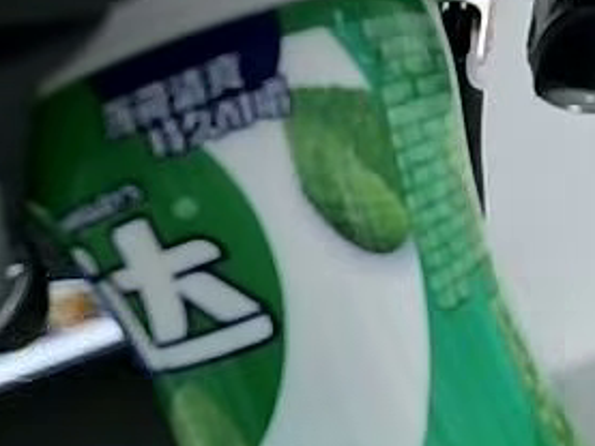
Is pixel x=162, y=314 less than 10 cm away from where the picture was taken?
Yes
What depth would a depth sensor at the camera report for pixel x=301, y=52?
Approximately 7.2 cm
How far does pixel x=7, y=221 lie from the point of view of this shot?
Approximately 8.3 cm
